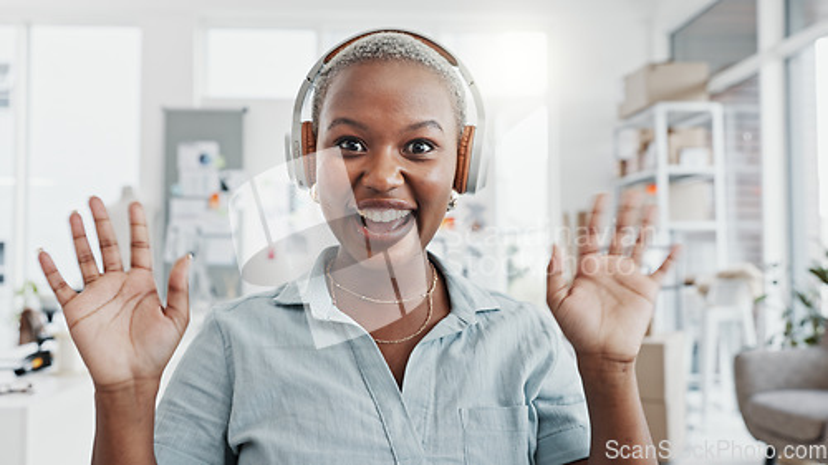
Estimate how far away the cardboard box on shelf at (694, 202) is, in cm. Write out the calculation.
Opposite edges: (669, 199), (714, 199)
True size ≈ 24.7 cm
Size in pixels = 714 − 669 = 45 px
Focal length ≈ 720 px
Distance = focal length × true size / size in pixels = 720 × 24.7 / 45 = 395.2 cm
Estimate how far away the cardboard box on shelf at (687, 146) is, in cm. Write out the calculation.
Opposite edges: (668, 146), (710, 146)
True size ≈ 23.2 cm
Size in pixels = 710 − 668 = 42 px
Distance = focal length × true size / size in pixels = 720 × 23.2 / 42 = 397.7 cm
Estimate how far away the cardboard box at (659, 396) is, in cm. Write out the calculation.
Opposite edges: (668, 333), (661, 460)
True size ≈ 37.8 cm
Size in pixels = √((668 − 661)² + (460 − 333)²) = 127 px
Distance = focal length × true size / size in pixels = 720 × 37.8 / 127 = 214.3 cm
